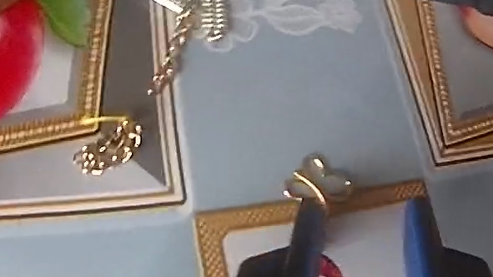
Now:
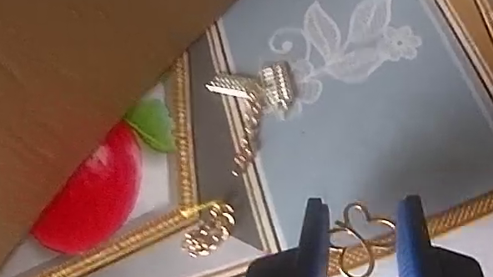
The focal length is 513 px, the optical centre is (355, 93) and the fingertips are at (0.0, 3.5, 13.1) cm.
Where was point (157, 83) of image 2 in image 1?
out of view
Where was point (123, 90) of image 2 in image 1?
out of view
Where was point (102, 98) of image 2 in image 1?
out of view
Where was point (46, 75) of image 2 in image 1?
out of view
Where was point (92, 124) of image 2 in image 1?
out of view
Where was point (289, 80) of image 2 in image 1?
[225, 11]
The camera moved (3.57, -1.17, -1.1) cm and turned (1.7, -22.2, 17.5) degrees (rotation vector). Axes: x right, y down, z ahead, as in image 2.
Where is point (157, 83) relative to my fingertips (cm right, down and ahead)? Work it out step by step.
Same point in image 1: out of view, so can't triangulate
Estimated depth ≈ 16.5 cm
Right of the camera ≈ -6.7 cm
Down from the camera ≈ -0.3 cm
Offset = (right, down, depth) - fingertips = (-6.7, -0.3, 16.5) - (0.0, 3.5, 13.1) = (-6.7, -3.8, 3.4) cm
Between the fingers? no
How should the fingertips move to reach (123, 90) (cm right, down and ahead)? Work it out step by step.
Same point in image 1: out of view, so can't triangulate
Estimated depth ≈ 15.0 cm
Right of the camera ≈ -7.3 cm
Down from the camera ≈ -0.1 cm
Offset = (right, down, depth) - fingertips = (-7.3, -0.1, 15.0) - (0.0, 3.5, 13.1) = (-7.3, -3.6, 1.9) cm
Between the fingers? no
